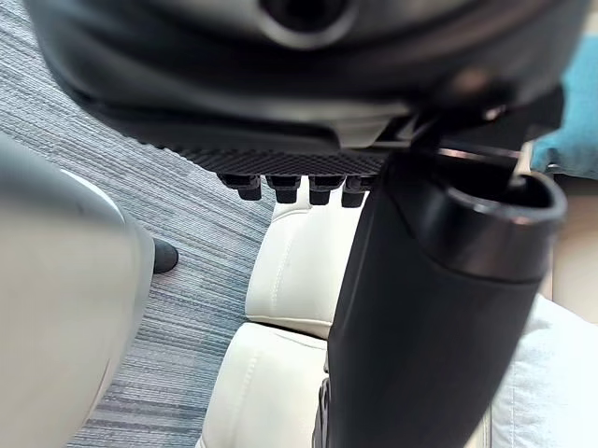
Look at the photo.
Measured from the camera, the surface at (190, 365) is 57.2 centimeters away.
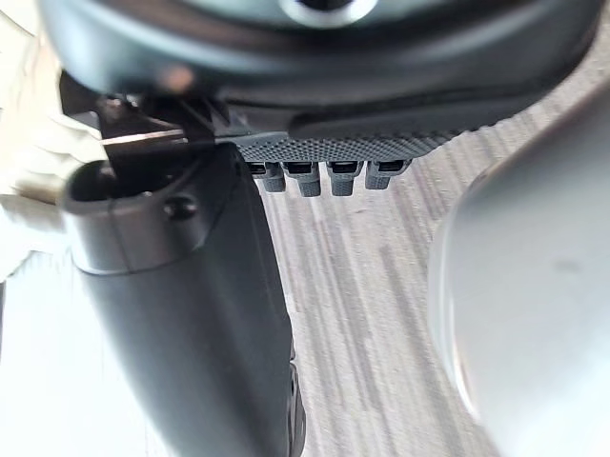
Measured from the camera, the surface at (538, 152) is 7.8 centimeters away.
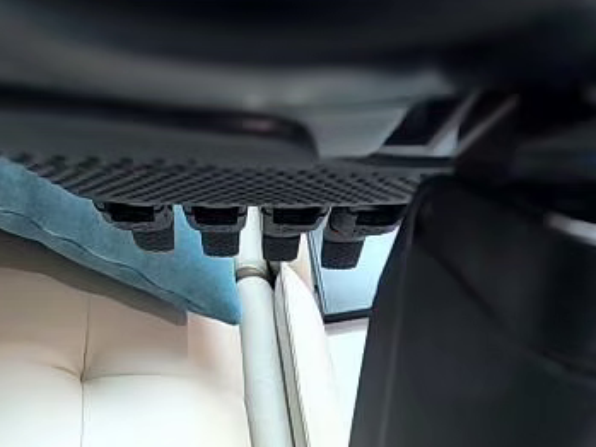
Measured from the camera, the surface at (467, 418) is 4.5 centimeters away.
